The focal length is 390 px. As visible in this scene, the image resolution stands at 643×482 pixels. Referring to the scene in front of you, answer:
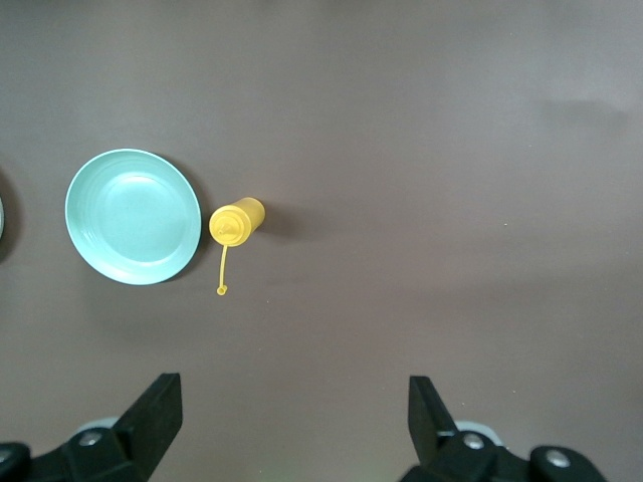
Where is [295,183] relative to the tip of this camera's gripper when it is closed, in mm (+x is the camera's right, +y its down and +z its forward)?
(-30, -147, 408)

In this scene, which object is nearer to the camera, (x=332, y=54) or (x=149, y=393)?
(x=149, y=393)

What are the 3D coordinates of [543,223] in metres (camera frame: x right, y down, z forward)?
(0.330, -0.029, 0.581)

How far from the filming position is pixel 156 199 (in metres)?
0.57

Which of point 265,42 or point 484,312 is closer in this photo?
point 265,42

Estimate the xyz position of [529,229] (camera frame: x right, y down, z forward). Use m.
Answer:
(0.311, -0.020, 0.583)

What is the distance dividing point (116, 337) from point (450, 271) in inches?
21.44

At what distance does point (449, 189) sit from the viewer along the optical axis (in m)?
0.57

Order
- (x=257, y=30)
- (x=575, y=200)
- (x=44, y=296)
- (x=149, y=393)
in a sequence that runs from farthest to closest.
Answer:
1. (x=44, y=296)
2. (x=575, y=200)
3. (x=257, y=30)
4. (x=149, y=393)

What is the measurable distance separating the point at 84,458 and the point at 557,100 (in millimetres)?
648

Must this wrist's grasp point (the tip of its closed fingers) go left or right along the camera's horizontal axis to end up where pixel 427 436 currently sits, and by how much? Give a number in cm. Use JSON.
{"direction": "right", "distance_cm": 4.3}

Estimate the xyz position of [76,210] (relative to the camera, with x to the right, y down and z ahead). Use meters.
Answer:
(-0.363, -0.048, 0.566)

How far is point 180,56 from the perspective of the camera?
0.54 m

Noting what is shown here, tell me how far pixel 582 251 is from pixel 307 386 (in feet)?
1.57

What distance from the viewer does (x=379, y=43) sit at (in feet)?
1.75

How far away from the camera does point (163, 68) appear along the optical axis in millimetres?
544

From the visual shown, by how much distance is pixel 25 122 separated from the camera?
22.08 inches

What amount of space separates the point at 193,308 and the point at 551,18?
0.67 meters

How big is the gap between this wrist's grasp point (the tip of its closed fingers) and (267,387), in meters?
0.52

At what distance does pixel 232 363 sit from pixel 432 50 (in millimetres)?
560

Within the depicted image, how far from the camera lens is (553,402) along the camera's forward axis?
2.104 ft

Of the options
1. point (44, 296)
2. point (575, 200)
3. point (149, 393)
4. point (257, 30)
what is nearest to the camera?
point (149, 393)

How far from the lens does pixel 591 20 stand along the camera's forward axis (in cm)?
52.5

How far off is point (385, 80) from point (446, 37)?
100 mm

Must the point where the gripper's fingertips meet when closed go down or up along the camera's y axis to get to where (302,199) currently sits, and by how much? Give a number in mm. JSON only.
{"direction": "up", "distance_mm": 124}

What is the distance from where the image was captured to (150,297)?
24.12 inches

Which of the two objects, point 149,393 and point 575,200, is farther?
point 575,200
